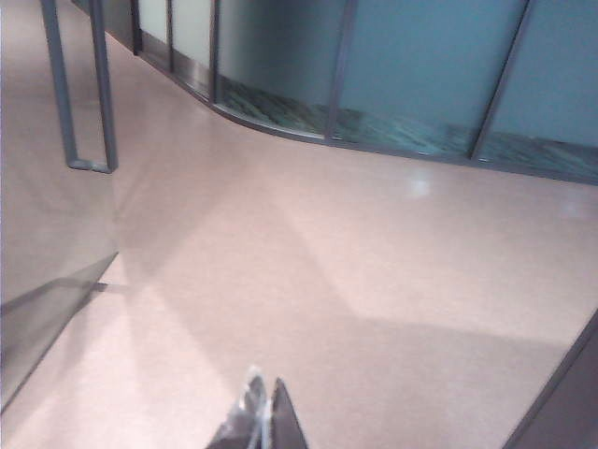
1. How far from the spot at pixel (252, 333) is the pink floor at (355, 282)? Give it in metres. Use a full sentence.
The distance of the pink floor at (355, 282) from the spot at pixel (252, 333) is about 0.45 m.
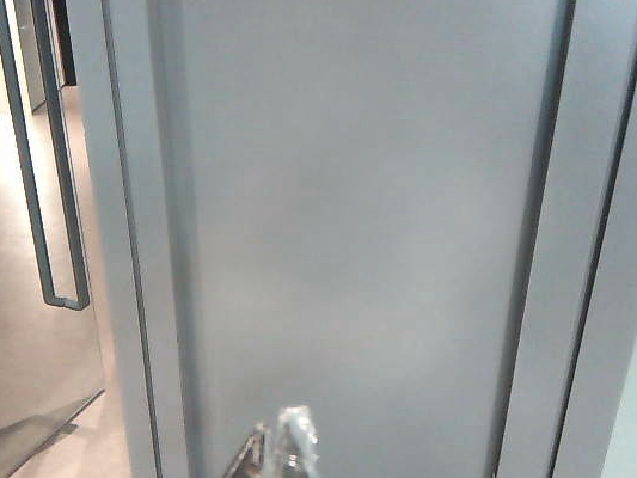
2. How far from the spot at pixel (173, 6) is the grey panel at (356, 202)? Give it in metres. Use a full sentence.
The distance of the grey panel at (356, 202) from the spot at pixel (173, 6) is about 0.14 m.
